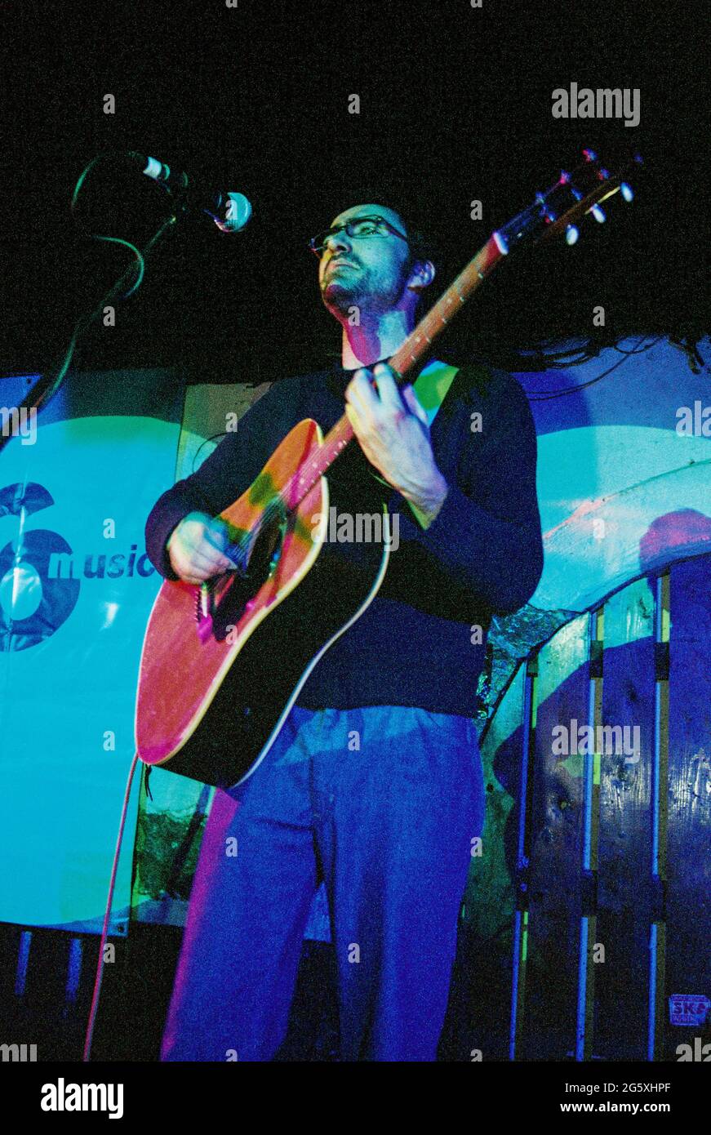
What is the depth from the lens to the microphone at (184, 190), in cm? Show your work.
Edges: (132, 161), (252, 210)
Physical span across the line of sight ≈ 29.1 cm
Apparent span = √((252 - 132)² + (210 - 161)²) = 130 px
Focal length ≈ 940 px
Distance = focal length × physical span / apparent span = 940 × 29.1 / 130 = 210.4 cm
